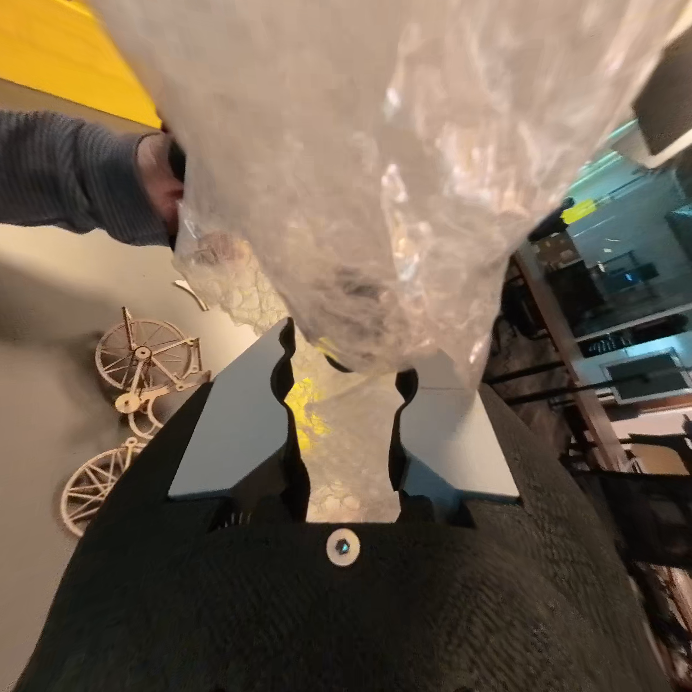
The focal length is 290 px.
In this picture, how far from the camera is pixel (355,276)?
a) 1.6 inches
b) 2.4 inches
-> b)
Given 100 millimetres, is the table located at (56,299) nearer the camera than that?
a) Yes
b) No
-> b)
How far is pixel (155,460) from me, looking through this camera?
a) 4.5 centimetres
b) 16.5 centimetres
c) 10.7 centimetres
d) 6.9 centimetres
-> d)
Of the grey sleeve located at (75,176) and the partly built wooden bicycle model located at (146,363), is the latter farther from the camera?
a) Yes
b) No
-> a)
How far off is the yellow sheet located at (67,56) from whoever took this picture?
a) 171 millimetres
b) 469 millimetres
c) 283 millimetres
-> c)
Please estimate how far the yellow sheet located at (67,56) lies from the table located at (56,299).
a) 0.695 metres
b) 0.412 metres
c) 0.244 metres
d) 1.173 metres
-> c)
